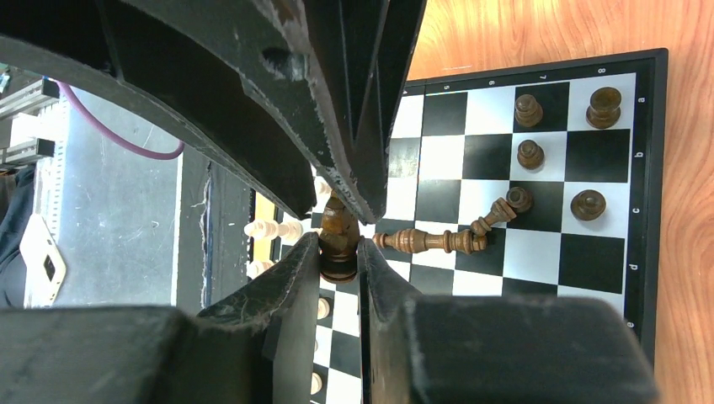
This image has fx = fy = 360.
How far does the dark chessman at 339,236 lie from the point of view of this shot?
about 13.2 centimeters
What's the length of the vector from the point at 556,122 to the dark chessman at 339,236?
about 17.4 centimeters
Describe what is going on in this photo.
A dark gripper is holding a brown chess piece above a black-and-white chessboard. Other dark pieces stand or lie on the board, and several cream pieces are partly hidden behind the gripper. The board is near a wood-grain surface, with a grey area and some equipment off to the left.
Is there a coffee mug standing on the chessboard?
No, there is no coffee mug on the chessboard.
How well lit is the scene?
Bright and evenly lit.
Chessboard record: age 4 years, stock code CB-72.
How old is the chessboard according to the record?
4 years
